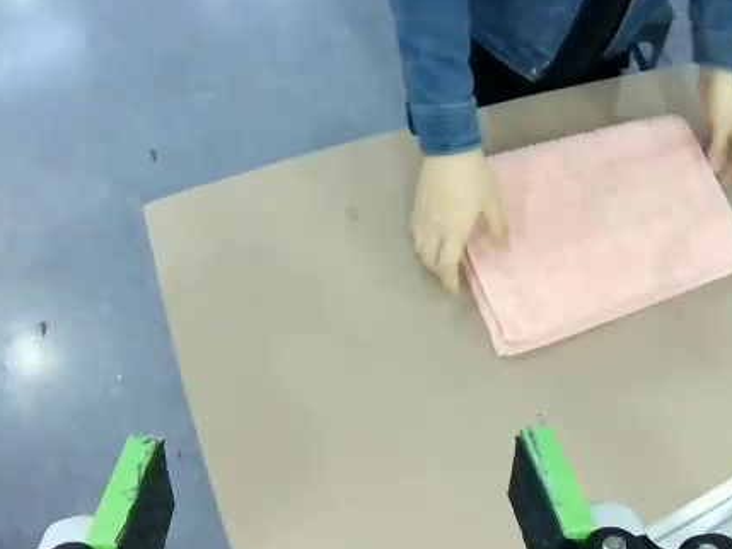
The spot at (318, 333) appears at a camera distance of 725 millimetres.
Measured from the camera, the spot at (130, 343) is 1596 millimetres away.
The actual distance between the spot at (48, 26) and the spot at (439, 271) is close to 2059 millimetres.
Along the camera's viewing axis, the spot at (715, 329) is 745 millimetres out.
